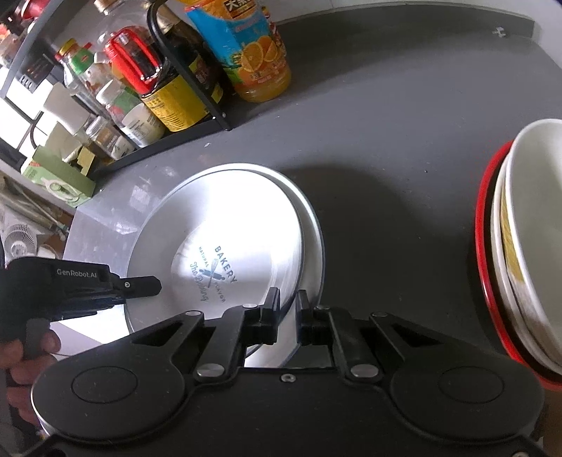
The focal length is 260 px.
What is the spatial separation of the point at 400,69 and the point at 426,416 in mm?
366

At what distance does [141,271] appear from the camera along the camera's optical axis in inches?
7.97

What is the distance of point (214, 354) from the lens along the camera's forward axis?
6.2 centimetres

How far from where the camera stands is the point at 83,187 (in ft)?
1.311

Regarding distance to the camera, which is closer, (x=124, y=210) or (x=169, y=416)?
(x=169, y=416)

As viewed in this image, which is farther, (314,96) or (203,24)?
(314,96)

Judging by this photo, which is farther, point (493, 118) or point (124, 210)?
point (124, 210)

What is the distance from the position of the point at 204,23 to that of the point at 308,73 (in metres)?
0.169

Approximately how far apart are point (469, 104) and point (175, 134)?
0.384 meters

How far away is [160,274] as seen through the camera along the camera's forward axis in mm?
209

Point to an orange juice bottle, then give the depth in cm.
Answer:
(256, 60), 26.1 cm

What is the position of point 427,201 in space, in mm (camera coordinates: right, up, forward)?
(120, 27, 201)

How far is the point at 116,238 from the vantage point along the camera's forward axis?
33.0 cm

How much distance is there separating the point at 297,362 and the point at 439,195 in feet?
0.589

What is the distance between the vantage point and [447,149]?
0.694ft

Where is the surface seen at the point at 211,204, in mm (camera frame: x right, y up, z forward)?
(-64, 23, 210)

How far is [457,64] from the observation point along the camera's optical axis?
0.247m

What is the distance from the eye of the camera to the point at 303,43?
0.366m
